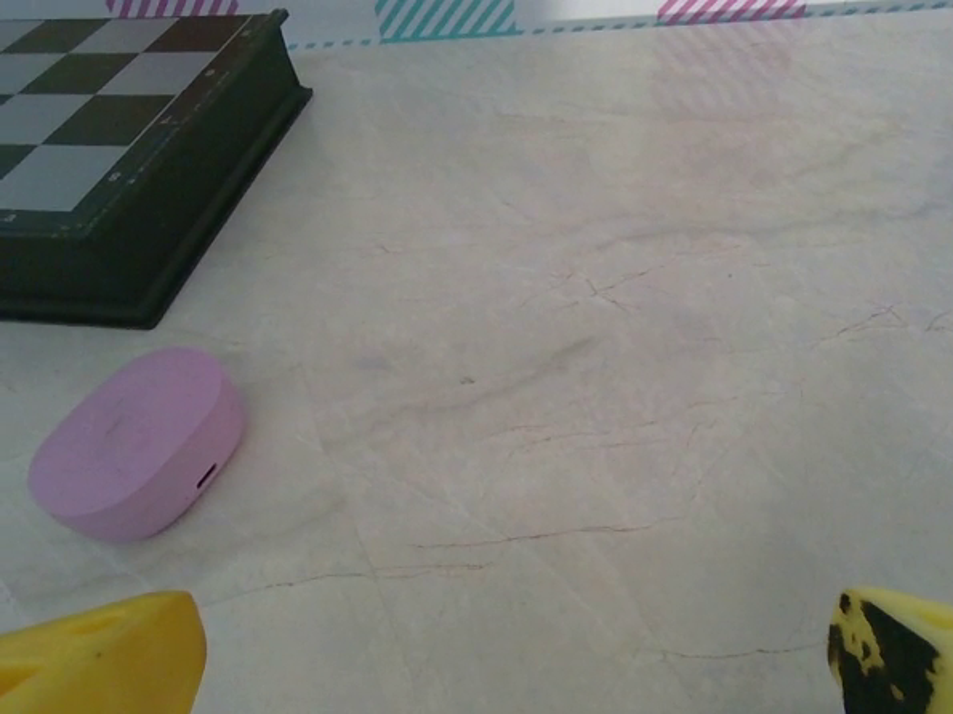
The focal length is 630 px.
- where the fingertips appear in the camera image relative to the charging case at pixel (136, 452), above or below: below
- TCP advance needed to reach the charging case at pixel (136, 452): 7.5 centimeters
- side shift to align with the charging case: 10.1 centimeters left
